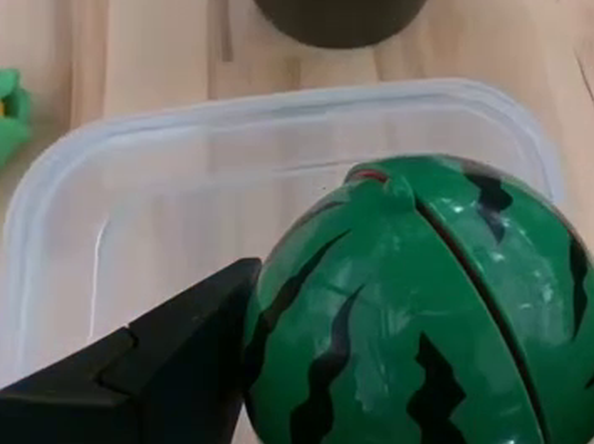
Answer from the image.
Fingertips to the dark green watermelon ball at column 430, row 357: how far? 4.3 cm.
